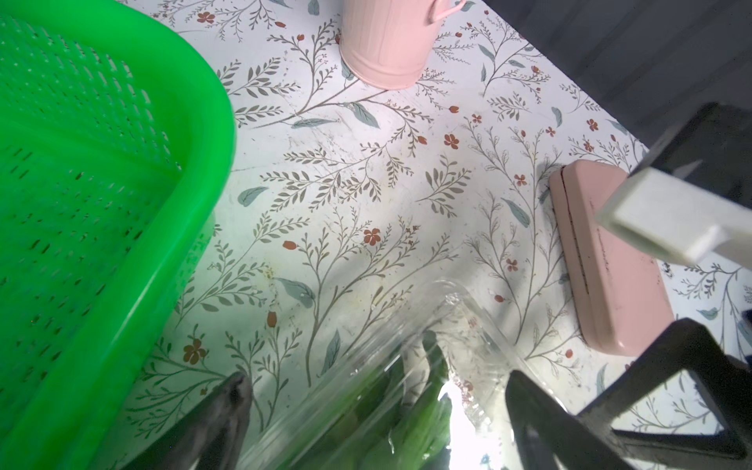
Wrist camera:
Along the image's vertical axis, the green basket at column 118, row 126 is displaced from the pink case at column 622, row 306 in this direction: up.
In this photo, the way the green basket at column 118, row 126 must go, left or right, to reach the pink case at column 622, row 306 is right.
